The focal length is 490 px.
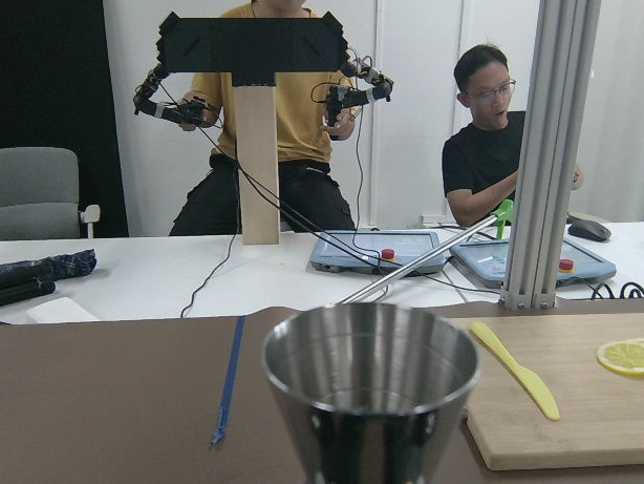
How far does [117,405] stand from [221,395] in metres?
0.102

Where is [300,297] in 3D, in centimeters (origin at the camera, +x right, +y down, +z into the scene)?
(-4.2, 11.0, 96.2)

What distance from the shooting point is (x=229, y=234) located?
149.2 cm

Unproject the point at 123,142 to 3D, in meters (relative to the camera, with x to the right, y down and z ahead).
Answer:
(-0.972, -0.487, 2.392)

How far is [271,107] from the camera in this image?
1170mm

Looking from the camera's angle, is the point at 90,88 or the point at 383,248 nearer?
the point at 383,248

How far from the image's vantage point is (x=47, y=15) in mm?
2070

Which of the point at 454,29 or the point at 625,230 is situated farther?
the point at 454,29

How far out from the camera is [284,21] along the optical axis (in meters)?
1.102

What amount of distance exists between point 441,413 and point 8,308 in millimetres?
954

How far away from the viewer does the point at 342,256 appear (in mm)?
1094

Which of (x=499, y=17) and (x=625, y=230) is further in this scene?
(x=499, y=17)

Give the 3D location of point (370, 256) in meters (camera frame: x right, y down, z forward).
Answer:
(0.108, 0.032, 1.075)

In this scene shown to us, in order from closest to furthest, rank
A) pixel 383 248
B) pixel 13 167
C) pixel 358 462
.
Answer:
pixel 358 462 < pixel 383 248 < pixel 13 167

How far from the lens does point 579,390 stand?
476mm

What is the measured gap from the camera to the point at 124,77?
2297 mm

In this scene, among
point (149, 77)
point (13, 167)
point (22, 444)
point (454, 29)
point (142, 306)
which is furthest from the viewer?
point (454, 29)

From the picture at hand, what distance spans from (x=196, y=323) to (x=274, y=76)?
70.7 centimetres

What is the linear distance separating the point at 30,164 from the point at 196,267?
4.682 feet

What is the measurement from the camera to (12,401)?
0.498m

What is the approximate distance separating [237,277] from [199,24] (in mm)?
574

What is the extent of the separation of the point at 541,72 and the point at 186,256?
2.909 ft

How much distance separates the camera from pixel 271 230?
1.262 metres
